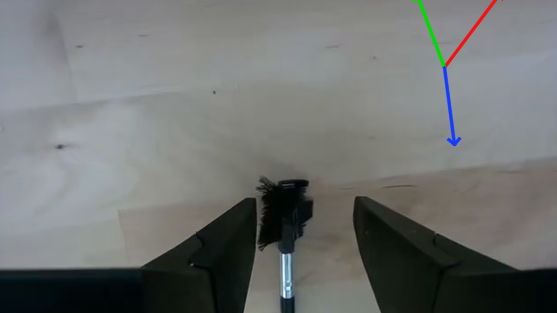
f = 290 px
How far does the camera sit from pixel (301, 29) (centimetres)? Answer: Pixel (301, 29) is at a depth of 10.8 cm.
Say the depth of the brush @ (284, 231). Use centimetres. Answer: The brush @ (284, 231) sits 11.6 cm from the camera.
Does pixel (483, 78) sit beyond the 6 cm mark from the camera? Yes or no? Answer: yes
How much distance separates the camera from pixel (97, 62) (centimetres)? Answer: Measured from the camera, pixel (97, 62) is 10.7 cm away.
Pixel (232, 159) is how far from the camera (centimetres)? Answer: Seen from the camera, pixel (232, 159) lies at a depth of 11.5 cm.
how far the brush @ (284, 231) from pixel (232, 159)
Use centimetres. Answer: In the real scene, the brush @ (284, 231) and pixel (232, 159) are separated by 3.5 cm, point to point.
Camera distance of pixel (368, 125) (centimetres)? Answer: Pixel (368, 125) appears at a camera distance of 11.4 cm.
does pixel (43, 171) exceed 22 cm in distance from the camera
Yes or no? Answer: no
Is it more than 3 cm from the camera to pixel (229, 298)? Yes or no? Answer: yes
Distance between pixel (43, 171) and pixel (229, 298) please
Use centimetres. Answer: Going straight from pixel (43, 171) to pixel (229, 298) covers 9.5 cm.
